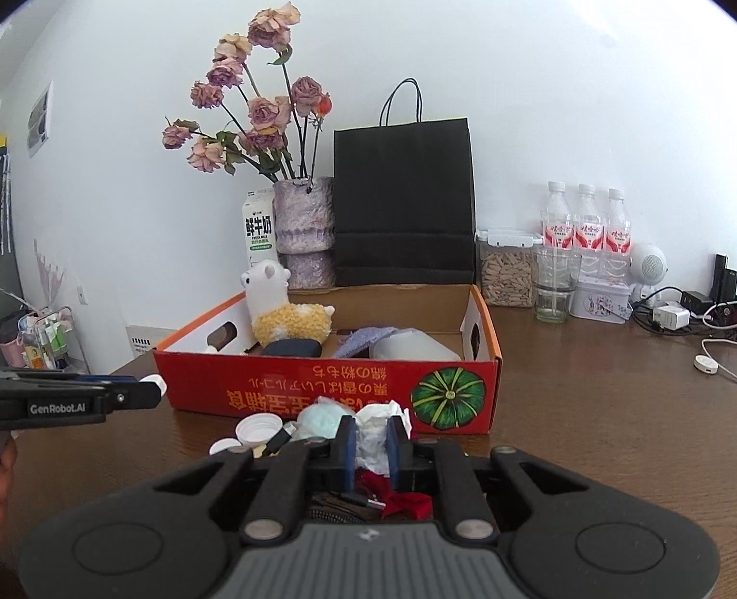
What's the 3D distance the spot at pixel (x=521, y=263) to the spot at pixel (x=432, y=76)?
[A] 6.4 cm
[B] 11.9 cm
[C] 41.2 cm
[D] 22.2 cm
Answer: [C]
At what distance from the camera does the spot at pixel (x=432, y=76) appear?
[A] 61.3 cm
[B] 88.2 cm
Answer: [A]
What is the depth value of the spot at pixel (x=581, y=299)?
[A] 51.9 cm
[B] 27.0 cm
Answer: [A]
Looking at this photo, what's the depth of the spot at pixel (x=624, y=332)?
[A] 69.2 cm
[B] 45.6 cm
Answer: [B]
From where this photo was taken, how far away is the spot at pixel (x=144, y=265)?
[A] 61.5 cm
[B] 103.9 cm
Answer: [B]
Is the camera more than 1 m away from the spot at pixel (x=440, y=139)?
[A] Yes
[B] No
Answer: [B]
